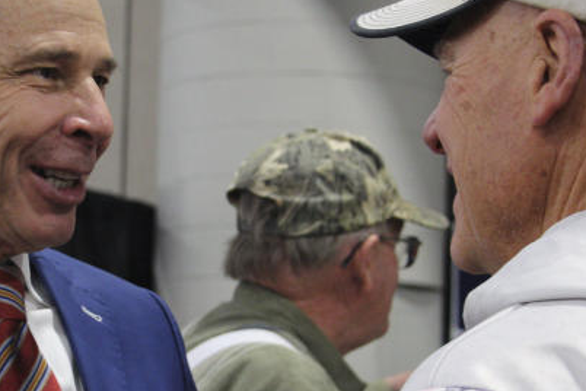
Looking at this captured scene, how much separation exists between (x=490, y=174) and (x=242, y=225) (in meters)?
1.71

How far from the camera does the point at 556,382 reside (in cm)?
111

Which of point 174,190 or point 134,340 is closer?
point 134,340

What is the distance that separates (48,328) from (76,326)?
4cm

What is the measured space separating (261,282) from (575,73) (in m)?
1.74

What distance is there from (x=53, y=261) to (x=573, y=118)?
0.83 m

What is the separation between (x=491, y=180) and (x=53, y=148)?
0.60m

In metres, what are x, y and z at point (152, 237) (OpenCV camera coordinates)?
(-0.74, 0.22, 7.39)

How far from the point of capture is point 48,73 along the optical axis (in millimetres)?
1755

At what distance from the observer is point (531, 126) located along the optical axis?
1336mm

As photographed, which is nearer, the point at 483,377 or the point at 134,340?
the point at 483,377

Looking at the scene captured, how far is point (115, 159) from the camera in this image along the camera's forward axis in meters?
8.63

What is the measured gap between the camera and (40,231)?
1.71m

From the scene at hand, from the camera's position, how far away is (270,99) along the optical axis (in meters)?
6.79

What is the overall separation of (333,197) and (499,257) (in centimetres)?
164

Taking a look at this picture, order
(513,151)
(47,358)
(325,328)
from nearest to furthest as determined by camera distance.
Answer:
(513,151)
(47,358)
(325,328)

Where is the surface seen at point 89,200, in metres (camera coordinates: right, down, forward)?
(-0.97, 0.02, 6.71)

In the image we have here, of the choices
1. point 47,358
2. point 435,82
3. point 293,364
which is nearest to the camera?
point 47,358

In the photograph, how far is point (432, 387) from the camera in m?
1.14

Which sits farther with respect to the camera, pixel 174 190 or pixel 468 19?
pixel 174 190

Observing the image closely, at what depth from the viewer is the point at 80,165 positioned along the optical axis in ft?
5.80

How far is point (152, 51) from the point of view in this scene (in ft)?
28.5

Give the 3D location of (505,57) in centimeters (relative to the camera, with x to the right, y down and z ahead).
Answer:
(20, -13, 135)
